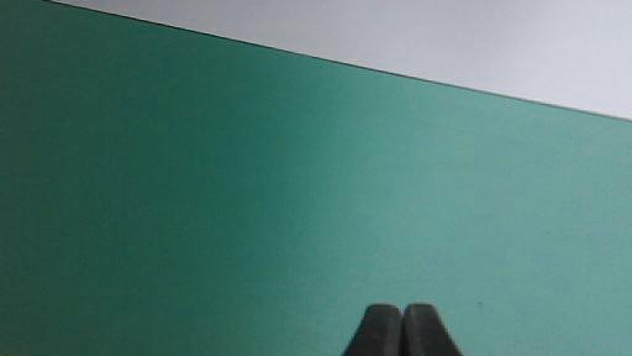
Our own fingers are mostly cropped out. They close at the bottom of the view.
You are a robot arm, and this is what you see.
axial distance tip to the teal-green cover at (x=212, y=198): 367 mm.
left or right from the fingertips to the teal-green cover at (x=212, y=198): Left.
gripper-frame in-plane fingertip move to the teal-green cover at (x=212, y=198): Left by 152 mm and down by 114 mm.
